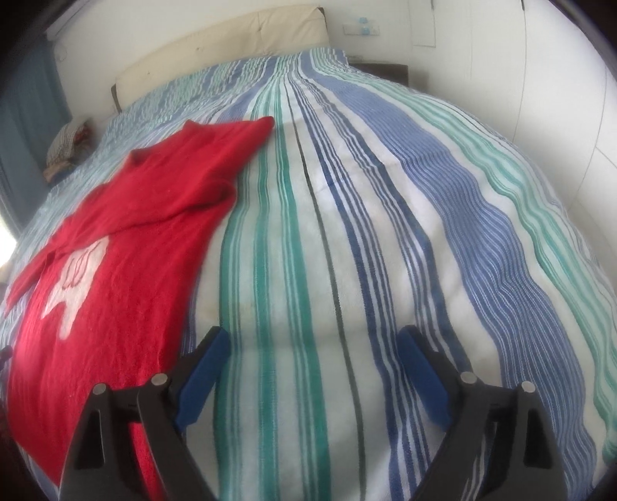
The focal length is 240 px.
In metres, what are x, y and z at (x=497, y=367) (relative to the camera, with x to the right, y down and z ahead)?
(0.076, 0.042, 0.068)

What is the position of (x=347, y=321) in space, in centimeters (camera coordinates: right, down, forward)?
(1.5, 2.4, 9.8)

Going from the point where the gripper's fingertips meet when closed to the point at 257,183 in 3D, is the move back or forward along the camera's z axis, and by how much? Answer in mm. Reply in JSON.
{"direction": "forward", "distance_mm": 48}

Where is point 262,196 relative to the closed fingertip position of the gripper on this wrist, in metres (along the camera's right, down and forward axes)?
(-0.036, -0.085, 0.034)

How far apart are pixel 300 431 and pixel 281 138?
0.243 metres

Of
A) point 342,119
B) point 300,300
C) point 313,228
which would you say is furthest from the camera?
point 342,119

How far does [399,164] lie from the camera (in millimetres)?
158

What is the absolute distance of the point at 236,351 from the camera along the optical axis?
0.097m

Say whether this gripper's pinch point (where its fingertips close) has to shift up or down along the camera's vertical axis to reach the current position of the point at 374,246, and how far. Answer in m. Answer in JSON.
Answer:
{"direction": "up", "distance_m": 0.046}

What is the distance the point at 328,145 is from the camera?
0.193m

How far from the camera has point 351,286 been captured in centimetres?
10.8

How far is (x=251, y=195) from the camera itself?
0.549 ft

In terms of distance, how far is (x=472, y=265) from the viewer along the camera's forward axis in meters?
0.101

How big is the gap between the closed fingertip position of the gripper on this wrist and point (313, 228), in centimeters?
5.7

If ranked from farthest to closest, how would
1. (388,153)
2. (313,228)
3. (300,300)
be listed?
(388,153) → (313,228) → (300,300)

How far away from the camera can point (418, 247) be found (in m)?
0.114

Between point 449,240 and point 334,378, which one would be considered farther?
point 449,240

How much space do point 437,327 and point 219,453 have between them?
0.348 feet

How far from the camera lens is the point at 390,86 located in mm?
296

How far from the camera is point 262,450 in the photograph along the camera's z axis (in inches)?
2.71

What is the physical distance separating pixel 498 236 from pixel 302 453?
147 millimetres

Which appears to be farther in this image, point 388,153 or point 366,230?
point 388,153

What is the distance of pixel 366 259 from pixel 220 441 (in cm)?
10.8

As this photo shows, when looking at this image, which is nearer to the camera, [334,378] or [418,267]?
[334,378]

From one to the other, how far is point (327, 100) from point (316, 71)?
578mm

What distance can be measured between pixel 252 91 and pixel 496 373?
778 millimetres

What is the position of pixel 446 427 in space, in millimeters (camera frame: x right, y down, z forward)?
(42, 51, 52)
